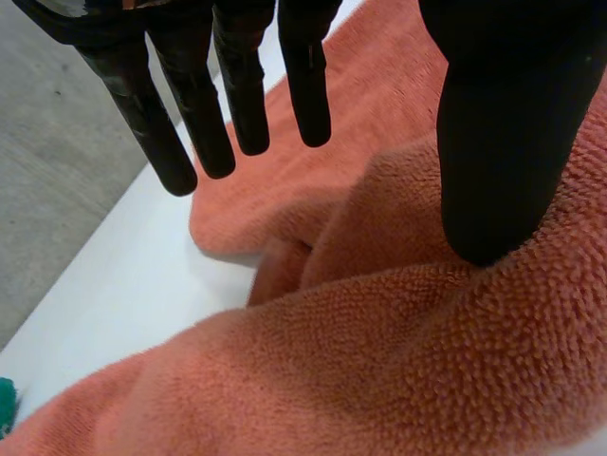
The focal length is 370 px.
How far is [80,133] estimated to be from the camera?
540 millimetres

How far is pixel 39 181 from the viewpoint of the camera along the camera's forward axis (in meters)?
0.51

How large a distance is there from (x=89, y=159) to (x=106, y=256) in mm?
190

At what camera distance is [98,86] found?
55.8cm

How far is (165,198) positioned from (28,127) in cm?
23.3

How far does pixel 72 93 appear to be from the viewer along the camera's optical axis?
1.748 ft

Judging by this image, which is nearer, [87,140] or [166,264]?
[166,264]

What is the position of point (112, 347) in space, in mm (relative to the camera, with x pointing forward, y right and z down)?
(299, -155, 94)

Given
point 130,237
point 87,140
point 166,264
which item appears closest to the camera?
point 166,264

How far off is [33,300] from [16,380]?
0.15 m

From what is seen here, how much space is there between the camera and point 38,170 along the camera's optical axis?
1.652 ft

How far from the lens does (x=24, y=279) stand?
493 mm

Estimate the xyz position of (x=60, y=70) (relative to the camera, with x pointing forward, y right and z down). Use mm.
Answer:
(522, -345, -227)

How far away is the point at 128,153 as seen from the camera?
59.1 cm

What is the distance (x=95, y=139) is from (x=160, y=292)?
0.37 metres

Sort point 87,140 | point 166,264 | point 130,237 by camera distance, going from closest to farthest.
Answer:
point 166,264 < point 130,237 < point 87,140

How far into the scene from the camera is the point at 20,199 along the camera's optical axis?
490 millimetres

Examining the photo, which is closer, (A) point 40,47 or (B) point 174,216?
(B) point 174,216

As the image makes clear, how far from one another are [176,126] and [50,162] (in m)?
0.20

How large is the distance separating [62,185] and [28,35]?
0.20 m

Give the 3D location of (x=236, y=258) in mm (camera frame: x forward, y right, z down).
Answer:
(270, -49, 20)

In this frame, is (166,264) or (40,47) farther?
(40,47)

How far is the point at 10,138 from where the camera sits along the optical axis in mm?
482
